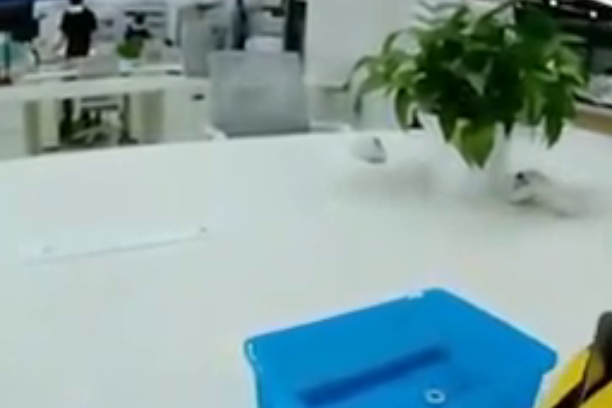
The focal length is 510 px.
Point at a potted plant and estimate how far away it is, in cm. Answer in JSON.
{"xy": [481, 78], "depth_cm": 70.9}
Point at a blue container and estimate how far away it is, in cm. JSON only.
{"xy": [385, 394], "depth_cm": 33.1}
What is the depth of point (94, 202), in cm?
68.5
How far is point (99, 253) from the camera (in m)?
0.522
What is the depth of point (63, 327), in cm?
37.2
